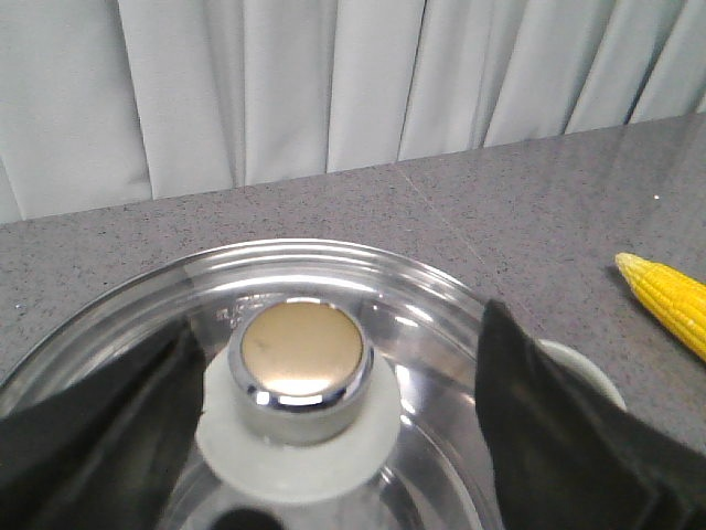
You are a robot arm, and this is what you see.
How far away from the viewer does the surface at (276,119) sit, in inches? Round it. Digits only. 22
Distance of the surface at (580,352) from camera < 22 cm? No
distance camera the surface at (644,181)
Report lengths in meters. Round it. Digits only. 0.67
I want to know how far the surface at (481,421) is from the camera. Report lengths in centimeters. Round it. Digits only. 11
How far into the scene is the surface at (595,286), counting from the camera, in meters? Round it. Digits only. 0.50
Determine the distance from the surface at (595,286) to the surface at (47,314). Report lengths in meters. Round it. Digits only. 0.47
